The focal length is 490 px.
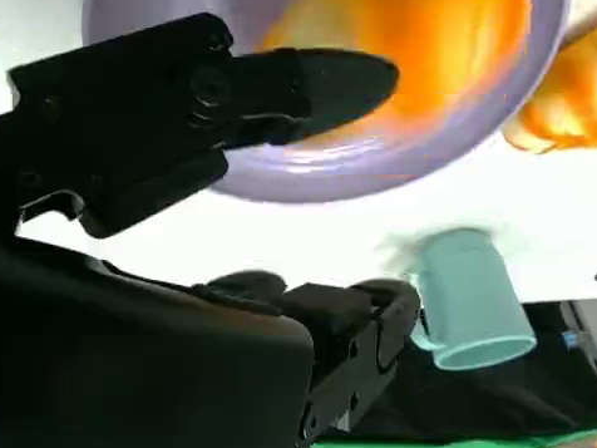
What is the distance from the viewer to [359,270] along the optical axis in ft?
1.436

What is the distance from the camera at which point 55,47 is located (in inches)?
8.33

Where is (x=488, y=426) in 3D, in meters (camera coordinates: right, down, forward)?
(0.331, 0.352, 0.837)

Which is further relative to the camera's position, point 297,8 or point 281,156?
point 281,156

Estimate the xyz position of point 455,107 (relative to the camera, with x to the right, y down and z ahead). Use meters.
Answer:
(0.082, -0.061, 0.252)

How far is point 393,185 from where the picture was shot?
0.286m

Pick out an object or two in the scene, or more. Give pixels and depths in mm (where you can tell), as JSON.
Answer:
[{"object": "bread", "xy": [424, 25]}, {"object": "plate", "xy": [336, 171], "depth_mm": 288}]

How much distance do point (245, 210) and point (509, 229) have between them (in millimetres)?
224

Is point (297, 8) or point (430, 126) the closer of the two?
point (297, 8)

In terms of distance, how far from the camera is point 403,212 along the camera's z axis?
364 mm

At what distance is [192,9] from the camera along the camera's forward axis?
7.95 inches

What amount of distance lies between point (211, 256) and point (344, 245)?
0.105 meters

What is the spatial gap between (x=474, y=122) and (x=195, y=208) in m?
0.182

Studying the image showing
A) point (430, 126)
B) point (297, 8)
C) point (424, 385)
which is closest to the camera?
point (297, 8)

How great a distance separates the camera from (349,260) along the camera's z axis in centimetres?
41.9

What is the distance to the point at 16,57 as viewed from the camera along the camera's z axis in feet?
0.701

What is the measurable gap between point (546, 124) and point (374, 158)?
0.093 metres

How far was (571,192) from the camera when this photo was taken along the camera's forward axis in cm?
36.5
